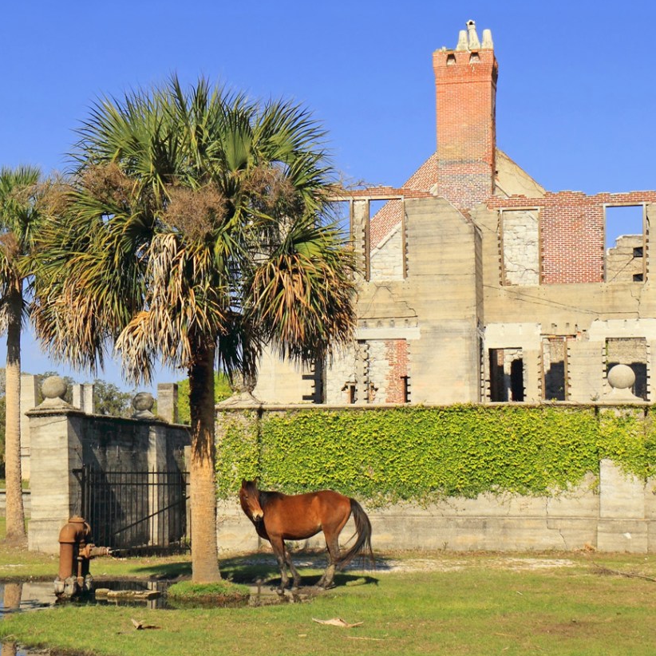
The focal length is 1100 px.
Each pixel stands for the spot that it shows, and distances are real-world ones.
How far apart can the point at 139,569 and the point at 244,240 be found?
266 inches

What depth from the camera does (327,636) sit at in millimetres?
11961

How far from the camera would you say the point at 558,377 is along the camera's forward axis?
1477 inches

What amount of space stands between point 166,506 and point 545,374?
16.4 meters

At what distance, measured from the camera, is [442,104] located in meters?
38.0

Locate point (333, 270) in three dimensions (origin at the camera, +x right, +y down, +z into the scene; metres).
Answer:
(0.08, -0.80, 15.26)

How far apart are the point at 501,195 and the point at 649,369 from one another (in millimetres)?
7715

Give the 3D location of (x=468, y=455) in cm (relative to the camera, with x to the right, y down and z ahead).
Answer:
(288, 260, 2248)

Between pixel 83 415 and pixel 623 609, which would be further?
pixel 83 415

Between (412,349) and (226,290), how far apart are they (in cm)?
1849

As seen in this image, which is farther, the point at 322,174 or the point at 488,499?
the point at 488,499

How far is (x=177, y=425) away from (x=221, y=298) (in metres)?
12.6

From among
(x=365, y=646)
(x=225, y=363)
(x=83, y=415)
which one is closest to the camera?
(x=365, y=646)

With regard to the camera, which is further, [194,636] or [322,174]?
[322,174]

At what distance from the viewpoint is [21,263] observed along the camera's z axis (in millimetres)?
23066

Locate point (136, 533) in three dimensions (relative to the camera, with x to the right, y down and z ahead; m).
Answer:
(-4.18, 4.49, 23.95)

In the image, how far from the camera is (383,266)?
34.4 metres

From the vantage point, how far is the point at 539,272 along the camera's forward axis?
35.1 meters

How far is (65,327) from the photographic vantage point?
1522cm

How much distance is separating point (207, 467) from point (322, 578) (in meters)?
2.44

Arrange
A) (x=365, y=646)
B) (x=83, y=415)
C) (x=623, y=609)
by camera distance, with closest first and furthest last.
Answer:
(x=365, y=646) → (x=623, y=609) → (x=83, y=415)

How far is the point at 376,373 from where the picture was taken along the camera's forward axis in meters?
36.1

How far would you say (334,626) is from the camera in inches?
495
